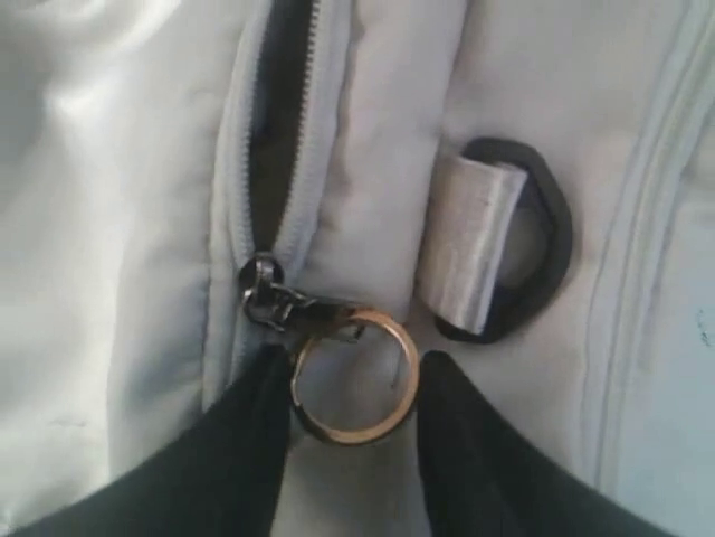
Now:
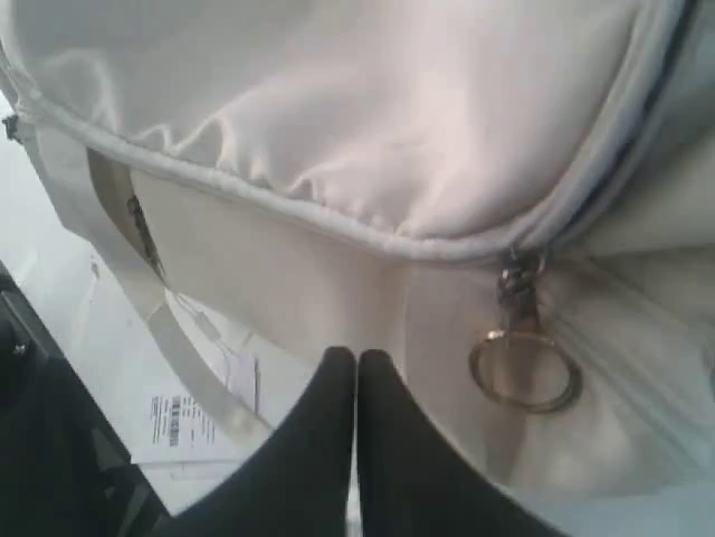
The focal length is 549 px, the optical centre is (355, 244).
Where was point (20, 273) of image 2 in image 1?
out of view
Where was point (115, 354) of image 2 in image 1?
out of view
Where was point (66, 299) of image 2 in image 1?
out of view
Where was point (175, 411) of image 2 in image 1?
out of view
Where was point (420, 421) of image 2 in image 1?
on the gripper
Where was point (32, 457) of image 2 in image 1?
out of view
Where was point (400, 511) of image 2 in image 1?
on the gripper
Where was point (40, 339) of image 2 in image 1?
out of view
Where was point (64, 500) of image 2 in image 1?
out of view
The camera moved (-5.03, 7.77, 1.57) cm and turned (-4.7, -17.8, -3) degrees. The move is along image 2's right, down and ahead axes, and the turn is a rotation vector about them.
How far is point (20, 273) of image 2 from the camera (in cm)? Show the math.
Same point in image 1: out of view, so can't triangulate
Depth: about 54.5 cm
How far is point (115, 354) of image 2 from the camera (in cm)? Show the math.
Same point in image 1: out of view, so can't triangulate
Depth: about 43.4 cm
